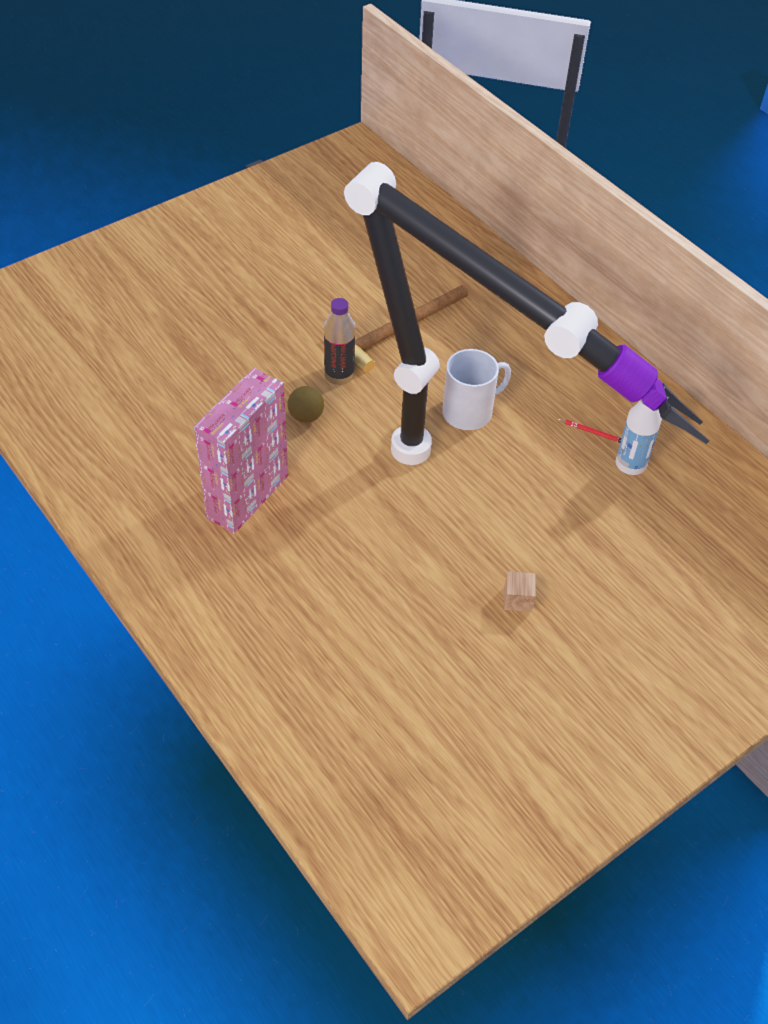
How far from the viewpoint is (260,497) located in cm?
199.5

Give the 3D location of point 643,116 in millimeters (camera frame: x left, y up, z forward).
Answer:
(-900, 1371, 4190)

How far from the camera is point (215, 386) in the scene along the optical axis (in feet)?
7.143

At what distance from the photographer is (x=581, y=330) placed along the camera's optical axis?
1609 mm

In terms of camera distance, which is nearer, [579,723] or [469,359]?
[579,723]

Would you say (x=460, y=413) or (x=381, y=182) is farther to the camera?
(x=460, y=413)

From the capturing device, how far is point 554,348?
5.366 feet

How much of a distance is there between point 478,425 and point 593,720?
23.28 inches

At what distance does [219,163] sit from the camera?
395.1 cm

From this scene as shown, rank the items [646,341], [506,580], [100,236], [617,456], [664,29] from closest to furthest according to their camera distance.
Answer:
[506,580], [617,456], [646,341], [100,236], [664,29]

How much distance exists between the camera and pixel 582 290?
2.332m

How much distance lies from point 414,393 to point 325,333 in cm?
25.9

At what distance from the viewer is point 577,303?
1632mm

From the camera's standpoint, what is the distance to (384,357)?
2236 millimetres

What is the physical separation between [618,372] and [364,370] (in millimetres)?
673

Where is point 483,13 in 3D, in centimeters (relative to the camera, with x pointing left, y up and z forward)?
(-24.7, 123.5, 299.5)

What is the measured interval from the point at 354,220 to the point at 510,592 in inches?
38.57
